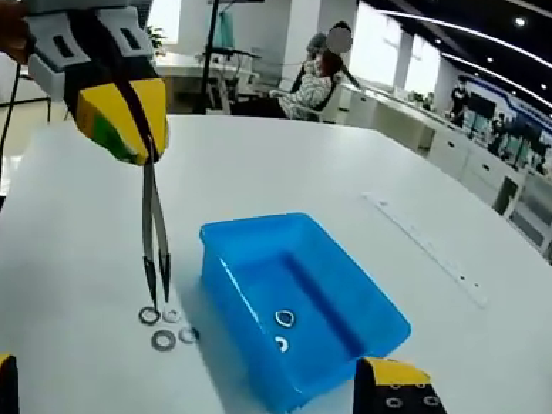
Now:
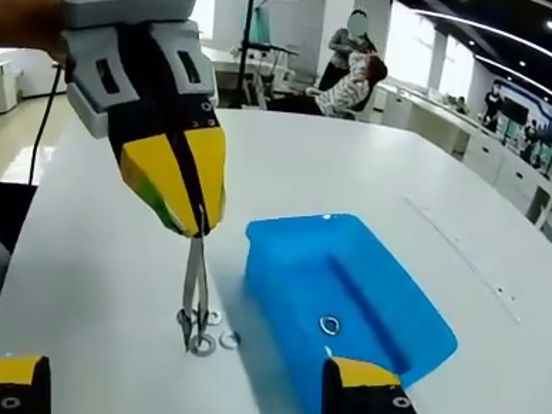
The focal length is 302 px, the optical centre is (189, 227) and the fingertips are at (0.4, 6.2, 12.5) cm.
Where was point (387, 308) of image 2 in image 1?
[341, 299]
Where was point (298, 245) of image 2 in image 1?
[251, 244]
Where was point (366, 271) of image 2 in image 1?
[319, 266]
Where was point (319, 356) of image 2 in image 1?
[274, 347]
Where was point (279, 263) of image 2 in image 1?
[233, 262]
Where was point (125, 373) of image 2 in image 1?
[91, 368]
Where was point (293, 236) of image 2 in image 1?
[246, 236]
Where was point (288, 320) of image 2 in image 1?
[244, 315]
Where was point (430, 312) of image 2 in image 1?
[383, 302]
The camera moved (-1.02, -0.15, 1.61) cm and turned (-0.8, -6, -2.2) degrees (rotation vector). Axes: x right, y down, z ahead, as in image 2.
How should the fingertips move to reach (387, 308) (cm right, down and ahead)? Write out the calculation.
Match in image 1: (341, 299)
Lens distortion: too large to triangulate
Depth ≈ 21.4 cm
Right of the camera ≈ 17.2 cm
Down from the camera ≈ 7.0 cm
Offset = (right, down, depth) − fingertips = (17.2, 7.0, 21.4) − (0.4, 6.2, 12.5) = (16.8, 0.8, 8.9) cm
Between the fingers? no
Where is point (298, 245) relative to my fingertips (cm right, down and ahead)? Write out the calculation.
Match in image 1: (251, 244)
Lens distortion: too large to triangulate
Depth ≈ 26.5 cm
Right of the camera ≈ 10.0 cm
Down from the camera ≈ 1.7 cm
Offset = (right, down, depth) − fingertips = (10.0, 1.7, 26.5) − (0.4, 6.2, 12.5) = (9.6, -4.5, 14.0) cm
Between the fingers? no
